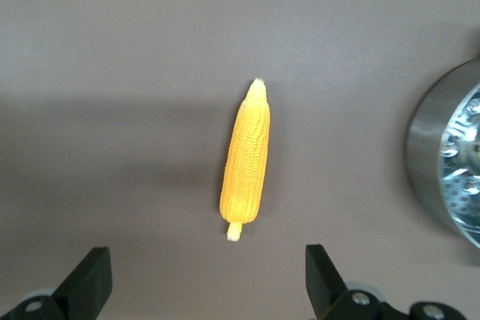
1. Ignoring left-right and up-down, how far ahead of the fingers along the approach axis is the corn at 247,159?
220 millimetres.
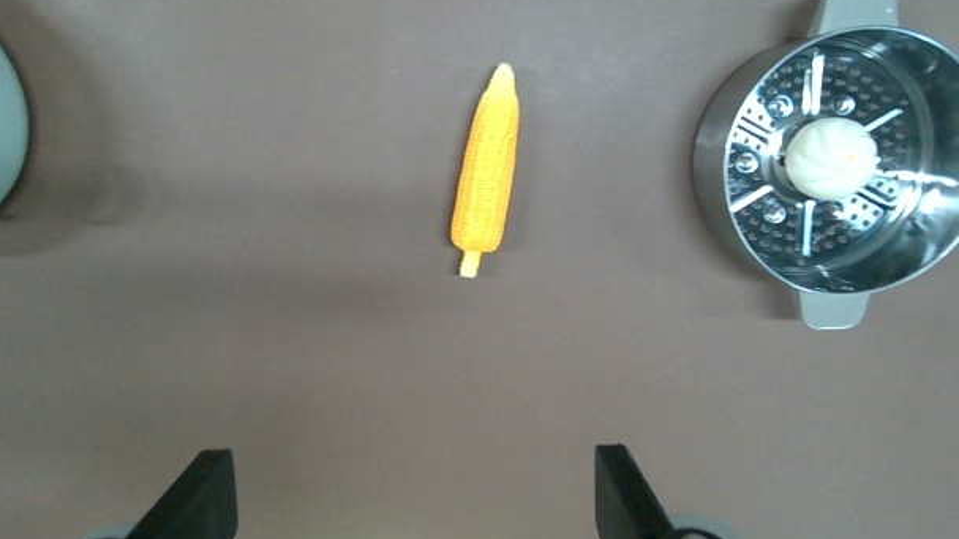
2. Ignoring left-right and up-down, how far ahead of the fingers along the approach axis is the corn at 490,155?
414 millimetres.
